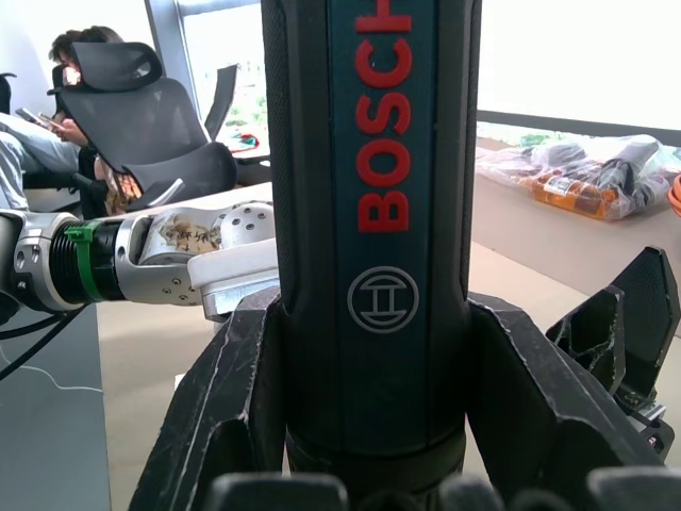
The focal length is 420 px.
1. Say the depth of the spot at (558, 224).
It's about 52 cm away.
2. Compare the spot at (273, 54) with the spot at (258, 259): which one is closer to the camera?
The spot at (273, 54), I think.
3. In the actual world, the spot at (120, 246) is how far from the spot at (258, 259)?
They're about 14 cm apart.
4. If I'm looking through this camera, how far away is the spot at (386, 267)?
It's 6 cm away.
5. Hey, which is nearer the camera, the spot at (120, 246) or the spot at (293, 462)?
I'd say the spot at (293, 462).
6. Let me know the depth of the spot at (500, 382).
Roughly 7 cm from the viewpoint.
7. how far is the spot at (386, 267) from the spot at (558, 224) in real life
Roughly 53 cm.
